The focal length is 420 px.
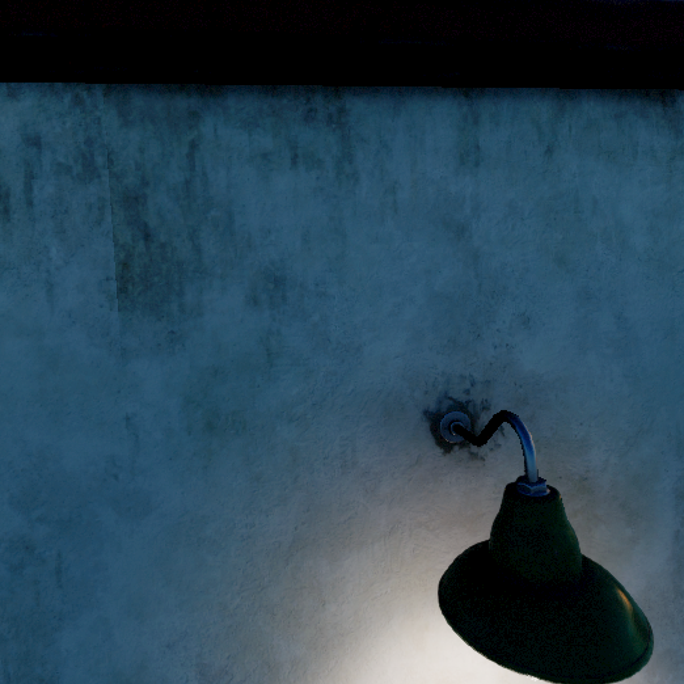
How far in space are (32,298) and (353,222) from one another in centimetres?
107

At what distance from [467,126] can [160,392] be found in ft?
4.58

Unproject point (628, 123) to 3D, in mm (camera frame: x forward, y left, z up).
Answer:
(1518, -1053, 802)

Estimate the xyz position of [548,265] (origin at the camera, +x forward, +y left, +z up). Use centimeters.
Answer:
(151, -75, 28)

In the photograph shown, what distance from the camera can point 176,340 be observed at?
140cm

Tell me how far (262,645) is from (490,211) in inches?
67.9

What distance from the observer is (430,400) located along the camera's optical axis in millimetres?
1498

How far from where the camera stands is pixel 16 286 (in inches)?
52.9

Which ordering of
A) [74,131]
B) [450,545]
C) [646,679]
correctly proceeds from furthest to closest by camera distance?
[646,679]
[450,545]
[74,131]

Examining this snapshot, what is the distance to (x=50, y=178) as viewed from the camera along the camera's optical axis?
1.34 m

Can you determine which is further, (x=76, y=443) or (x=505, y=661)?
(x=76, y=443)

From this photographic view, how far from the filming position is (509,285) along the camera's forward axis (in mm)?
1505

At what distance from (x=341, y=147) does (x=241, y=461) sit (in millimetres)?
1126

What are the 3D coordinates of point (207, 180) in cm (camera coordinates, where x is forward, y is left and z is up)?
(138, 44, 54)

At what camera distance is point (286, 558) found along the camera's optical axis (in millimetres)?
1475

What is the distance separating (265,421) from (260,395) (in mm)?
92

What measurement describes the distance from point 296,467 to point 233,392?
0.34 m

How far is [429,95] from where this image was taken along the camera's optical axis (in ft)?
4.73

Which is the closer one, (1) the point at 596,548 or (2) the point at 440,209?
(2) the point at 440,209

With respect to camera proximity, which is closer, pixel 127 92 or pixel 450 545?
pixel 127 92

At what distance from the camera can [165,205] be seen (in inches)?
54.1

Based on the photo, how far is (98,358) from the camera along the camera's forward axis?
4.52 feet

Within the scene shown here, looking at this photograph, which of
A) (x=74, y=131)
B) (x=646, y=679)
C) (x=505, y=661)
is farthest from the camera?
(x=646, y=679)
